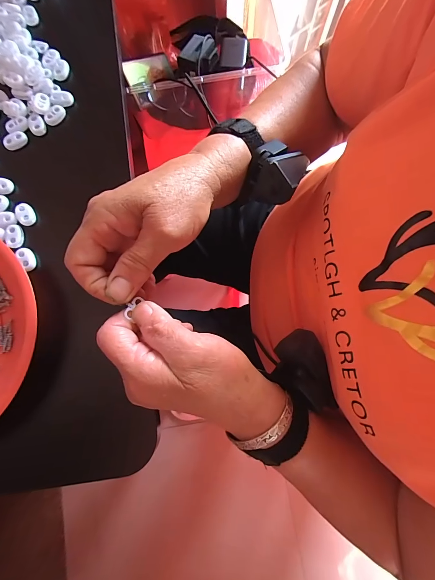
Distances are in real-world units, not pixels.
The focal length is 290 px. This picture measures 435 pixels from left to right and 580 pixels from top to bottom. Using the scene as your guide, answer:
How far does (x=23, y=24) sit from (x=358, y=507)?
1.845 ft

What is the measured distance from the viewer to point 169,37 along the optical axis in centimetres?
63.3

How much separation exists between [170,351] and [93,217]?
9.9cm

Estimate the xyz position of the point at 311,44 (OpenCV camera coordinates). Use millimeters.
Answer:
(315, -820, 961)

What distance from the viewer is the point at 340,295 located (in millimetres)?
198

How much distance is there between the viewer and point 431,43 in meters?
0.154

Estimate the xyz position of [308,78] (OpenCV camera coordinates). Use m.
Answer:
(0.084, -0.194, 0.264)

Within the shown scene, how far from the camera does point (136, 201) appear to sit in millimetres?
184

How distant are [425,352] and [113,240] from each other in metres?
0.196

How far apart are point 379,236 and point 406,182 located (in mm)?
31

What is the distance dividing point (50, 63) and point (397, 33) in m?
0.319

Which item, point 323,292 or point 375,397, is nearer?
point 375,397

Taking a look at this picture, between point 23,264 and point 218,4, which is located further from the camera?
point 218,4

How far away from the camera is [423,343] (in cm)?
15.3

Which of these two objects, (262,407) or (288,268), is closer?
(262,407)

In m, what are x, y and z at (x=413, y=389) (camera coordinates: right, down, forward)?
(0.108, 0.055, 0.158)

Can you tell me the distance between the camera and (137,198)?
0.605 feet

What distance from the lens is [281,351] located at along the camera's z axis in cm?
23.5

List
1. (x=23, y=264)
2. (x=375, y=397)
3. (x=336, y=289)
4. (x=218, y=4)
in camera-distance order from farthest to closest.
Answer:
1. (x=218, y=4)
2. (x=23, y=264)
3. (x=336, y=289)
4. (x=375, y=397)

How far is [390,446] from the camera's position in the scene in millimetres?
172

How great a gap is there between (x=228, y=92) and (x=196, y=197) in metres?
0.512

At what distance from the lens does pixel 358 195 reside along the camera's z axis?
18.4cm

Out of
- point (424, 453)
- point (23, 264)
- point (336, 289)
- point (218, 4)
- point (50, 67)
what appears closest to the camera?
point (424, 453)
